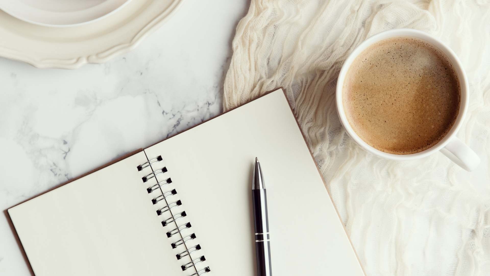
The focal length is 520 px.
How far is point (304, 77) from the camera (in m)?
0.397
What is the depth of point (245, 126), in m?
0.390
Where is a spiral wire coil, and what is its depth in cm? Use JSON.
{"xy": [172, 216], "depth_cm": 38.6}
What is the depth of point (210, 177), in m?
0.390
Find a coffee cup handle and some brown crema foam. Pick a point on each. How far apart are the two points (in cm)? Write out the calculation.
Coffee cup handle: at (461, 154), depth ≈ 33.8 cm
Brown crema foam: at (402, 95), depth ≈ 35.5 cm
Difference in the image plane ≈ 5.1 cm
Depth difference = 35.5 − 33.8 = 1.7 cm
Total distance = √(difference in the image plane² + depth difference²) = √(5.1² + 1.7²) = 5.4 cm
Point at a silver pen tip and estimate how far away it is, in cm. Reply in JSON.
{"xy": [257, 176], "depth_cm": 38.1}
